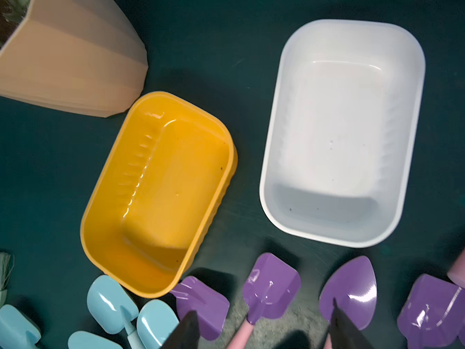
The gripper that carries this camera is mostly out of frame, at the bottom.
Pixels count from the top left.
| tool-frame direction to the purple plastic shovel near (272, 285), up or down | Down |
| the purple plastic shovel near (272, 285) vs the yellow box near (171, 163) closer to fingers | The purple plastic shovel |
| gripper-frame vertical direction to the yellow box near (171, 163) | Down |
